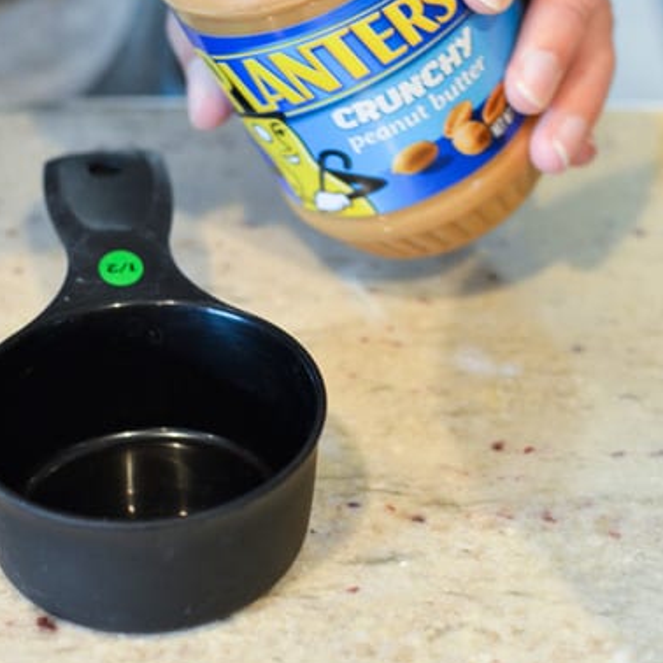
As the crow flies, the black measuring cup near x=141, y=423 to the blue label near x=379, y=86 is 101 mm.
Along the camera's viewing axis, the black measuring cup is 549 mm out.
